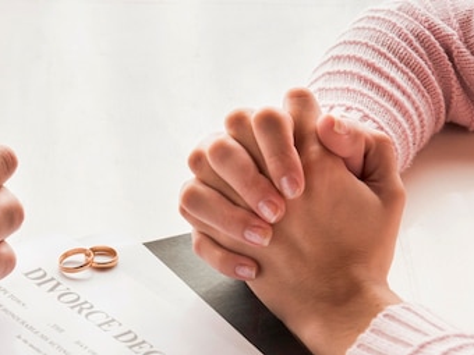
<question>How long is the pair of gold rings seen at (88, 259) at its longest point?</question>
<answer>approx. 1.3 in</answer>
